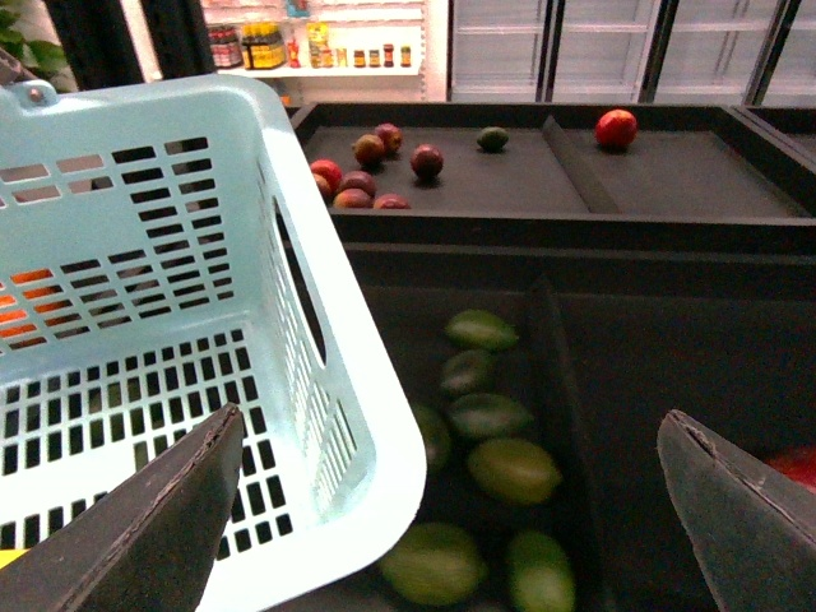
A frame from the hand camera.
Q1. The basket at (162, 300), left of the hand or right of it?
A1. left

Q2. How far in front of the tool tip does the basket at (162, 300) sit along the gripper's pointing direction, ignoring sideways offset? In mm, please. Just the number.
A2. 269

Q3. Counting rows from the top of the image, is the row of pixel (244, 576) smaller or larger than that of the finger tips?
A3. larger

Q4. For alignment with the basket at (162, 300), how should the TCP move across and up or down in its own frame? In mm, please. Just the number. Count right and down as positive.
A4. -200, 119

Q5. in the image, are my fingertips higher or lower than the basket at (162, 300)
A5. lower

